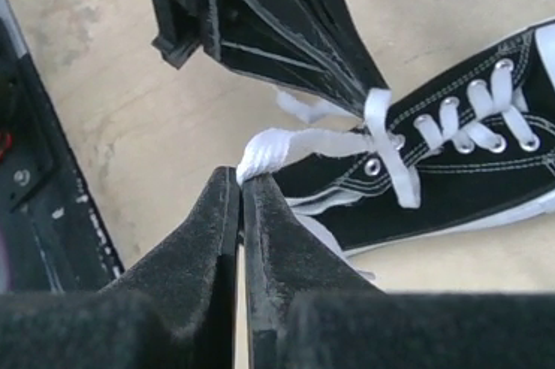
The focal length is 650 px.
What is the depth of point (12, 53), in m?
0.625
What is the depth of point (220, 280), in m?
0.083
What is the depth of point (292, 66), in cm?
29.2
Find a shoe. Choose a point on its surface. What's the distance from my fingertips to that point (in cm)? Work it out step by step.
Where the fingertips would meet: pixel (241, 177), depth ~ 15.0 cm
Shoe: pixel (524, 129), depth ~ 32.1 cm
Ahead = object depth - fingertip depth = 32.1 - 15.0 = 17.1 cm
Right of the fingertips ~ 13.8 cm
Down from the fingertips ~ -0.6 cm
Distance = sqrt(ahead**2 + right**2 + down**2) = sqrt(17.1**2 + 13.8**2 + (-0.6)**2) = 22.0 cm
